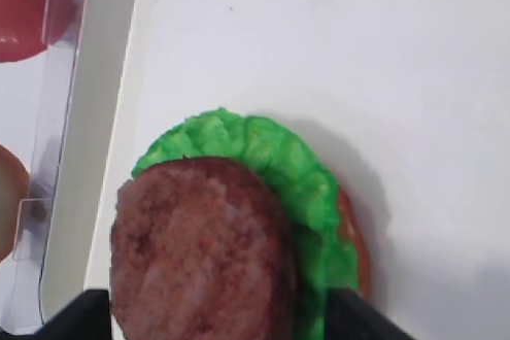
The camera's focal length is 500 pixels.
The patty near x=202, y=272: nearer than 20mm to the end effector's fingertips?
No.
